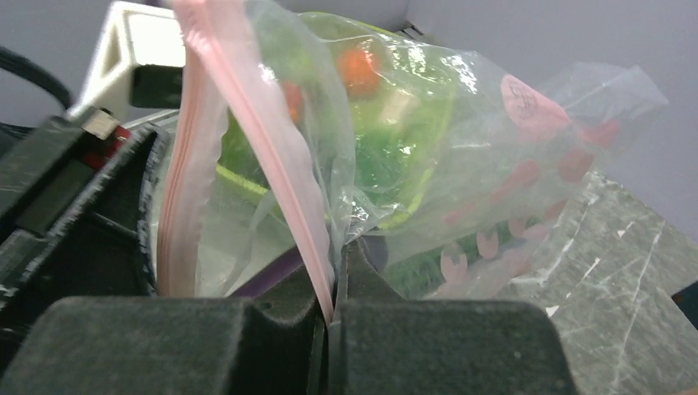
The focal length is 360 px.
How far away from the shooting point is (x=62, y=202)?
0.113 meters

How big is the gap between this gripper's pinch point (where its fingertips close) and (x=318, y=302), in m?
0.068

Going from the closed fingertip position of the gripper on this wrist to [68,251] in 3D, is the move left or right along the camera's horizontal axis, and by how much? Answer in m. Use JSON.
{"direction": "left", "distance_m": 0.086}

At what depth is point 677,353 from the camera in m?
0.428

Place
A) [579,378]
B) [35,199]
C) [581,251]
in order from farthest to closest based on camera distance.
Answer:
[581,251] > [579,378] > [35,199]

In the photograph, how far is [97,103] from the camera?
0.425ft

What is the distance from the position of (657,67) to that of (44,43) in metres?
0.762

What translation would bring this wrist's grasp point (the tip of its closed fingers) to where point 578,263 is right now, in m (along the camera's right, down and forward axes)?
(0.306, 0.073, 0.328)

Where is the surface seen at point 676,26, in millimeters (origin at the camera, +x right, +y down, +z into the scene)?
(404, -213, 446)

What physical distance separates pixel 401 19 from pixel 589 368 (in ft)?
2.306

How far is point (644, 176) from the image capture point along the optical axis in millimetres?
549

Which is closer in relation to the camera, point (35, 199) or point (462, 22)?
point (35, 199)

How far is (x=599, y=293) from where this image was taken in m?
0.457

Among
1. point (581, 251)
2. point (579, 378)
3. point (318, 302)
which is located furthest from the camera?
point (581, 251)

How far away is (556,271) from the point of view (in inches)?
18.31

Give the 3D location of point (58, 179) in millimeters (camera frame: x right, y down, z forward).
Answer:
(-97, -5, 115)

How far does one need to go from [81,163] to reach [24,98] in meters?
0.440

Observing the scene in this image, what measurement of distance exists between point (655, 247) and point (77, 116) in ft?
2.203

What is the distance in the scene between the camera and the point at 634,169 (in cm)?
55.5

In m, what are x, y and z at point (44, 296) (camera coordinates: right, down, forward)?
(-0.095, 0.031, 0.108)

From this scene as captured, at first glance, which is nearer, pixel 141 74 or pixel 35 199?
pixel 35 199

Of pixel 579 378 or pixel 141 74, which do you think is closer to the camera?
pixel 141 74

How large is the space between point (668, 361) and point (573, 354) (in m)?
0.123

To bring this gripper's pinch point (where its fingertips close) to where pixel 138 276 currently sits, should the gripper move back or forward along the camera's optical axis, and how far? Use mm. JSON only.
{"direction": "back", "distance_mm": 24}

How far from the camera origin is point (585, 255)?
488mm

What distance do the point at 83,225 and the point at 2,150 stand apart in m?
0.039

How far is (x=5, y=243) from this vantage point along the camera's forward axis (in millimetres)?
101
